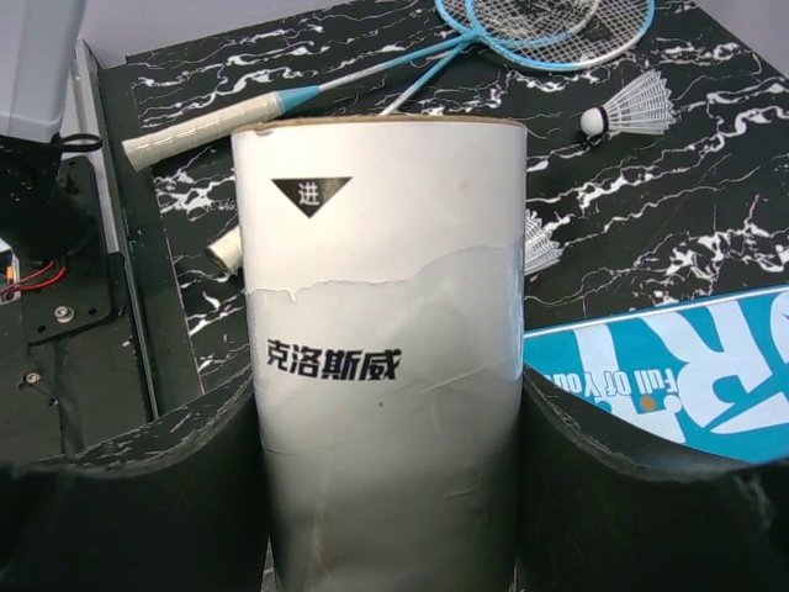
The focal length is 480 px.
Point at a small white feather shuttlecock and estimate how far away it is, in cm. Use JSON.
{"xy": [639, 110], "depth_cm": 49.4}
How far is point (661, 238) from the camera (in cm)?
44.3
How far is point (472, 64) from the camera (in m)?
0.56
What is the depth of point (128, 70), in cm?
55.8
